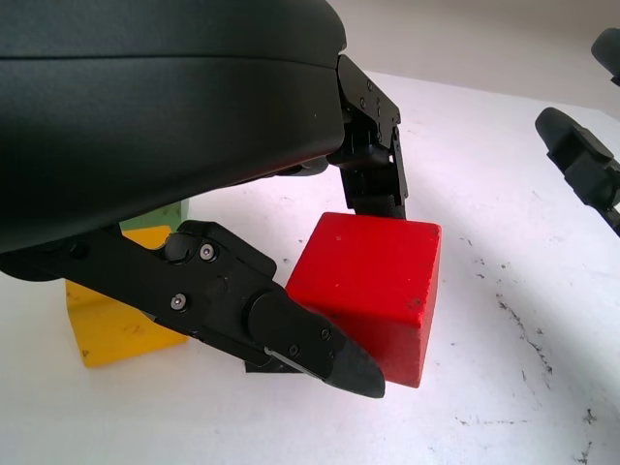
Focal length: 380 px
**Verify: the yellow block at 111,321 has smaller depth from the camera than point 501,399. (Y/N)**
Y.

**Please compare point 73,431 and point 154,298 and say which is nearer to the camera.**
Point 154,298.

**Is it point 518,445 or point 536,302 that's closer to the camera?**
Point 518,445.

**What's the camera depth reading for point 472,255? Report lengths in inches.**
12.5 inches.

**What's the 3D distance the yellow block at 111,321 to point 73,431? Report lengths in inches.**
1.8 inches.

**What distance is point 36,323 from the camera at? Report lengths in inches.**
7.5 inches.

